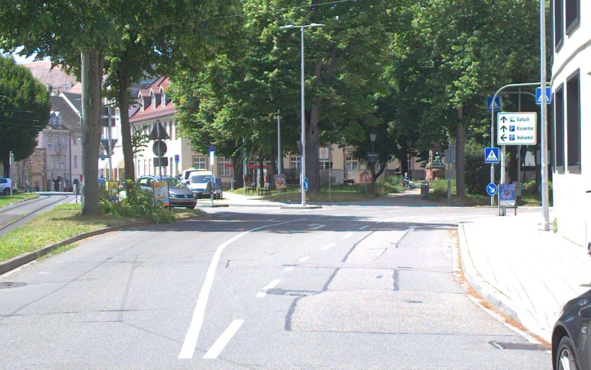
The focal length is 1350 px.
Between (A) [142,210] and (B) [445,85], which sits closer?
(A) [142,210]

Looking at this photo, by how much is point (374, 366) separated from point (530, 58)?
65545mm

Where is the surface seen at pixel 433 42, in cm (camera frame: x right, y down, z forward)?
(814, -835, 7946)

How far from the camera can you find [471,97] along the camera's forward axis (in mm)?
73391

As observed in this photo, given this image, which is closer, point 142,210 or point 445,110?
point 142,210

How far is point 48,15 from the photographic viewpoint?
40455mm

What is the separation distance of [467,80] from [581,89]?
47.4 m

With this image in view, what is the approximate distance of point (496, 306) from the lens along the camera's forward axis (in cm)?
1710

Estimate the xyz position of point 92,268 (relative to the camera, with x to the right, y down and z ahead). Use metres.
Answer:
(-3.57, 1.45, 23.61)

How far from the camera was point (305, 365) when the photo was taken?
11070 mm

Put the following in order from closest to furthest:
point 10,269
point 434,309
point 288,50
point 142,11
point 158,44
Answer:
1. point 434,309
2. point 10,269
3. point 142,11
4. point 158,44
5. point 288,50

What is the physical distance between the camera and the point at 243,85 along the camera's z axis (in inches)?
2872

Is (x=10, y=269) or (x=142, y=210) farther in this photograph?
(x=142, y=210)

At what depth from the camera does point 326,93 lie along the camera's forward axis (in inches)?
2888

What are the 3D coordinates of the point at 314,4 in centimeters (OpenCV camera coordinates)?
(106, -990, 7435)

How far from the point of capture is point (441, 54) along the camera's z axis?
75343 millimetres

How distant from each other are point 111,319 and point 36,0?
26.7 m

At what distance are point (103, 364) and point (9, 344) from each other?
199 centimetres

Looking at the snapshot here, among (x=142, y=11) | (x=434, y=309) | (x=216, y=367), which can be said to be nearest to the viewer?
(x=216, y=367)

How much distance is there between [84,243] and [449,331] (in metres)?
18.6

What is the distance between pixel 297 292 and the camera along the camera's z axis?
18.7 metres

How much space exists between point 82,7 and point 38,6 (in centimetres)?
142

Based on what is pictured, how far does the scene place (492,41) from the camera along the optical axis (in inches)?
2942
